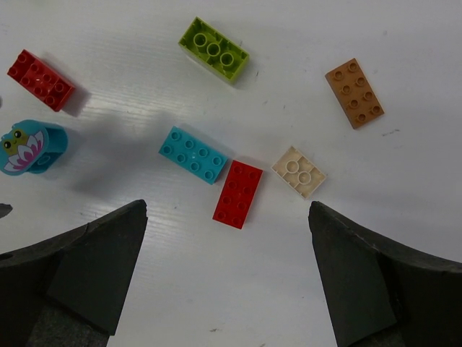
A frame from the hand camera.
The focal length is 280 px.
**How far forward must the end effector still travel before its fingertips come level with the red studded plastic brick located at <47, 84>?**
~167 millimetres

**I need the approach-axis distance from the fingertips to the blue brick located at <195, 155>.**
~111 millimetres

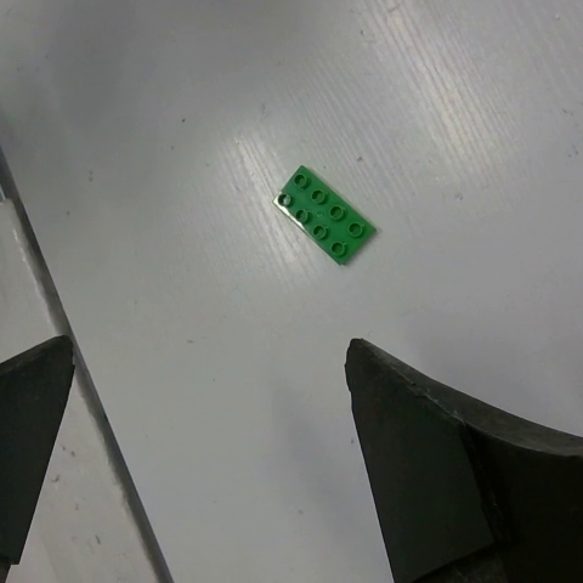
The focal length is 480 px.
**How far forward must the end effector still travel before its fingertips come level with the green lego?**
~163 millimetres

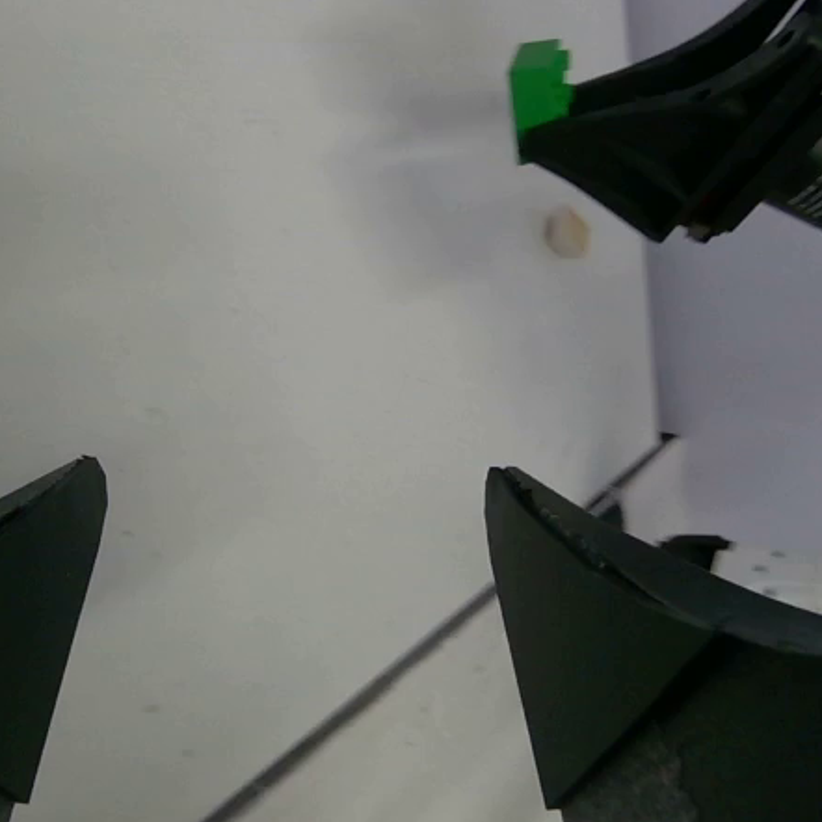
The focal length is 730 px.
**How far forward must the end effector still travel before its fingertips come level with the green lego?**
~237 millimetres

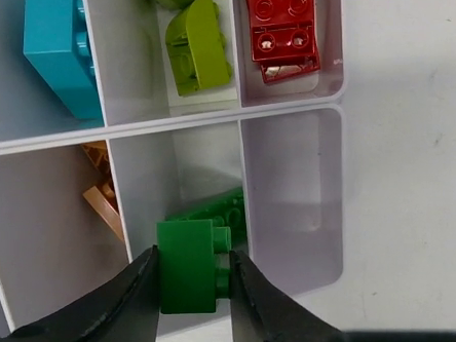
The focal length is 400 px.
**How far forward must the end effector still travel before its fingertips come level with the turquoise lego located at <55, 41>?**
~67 millimetres

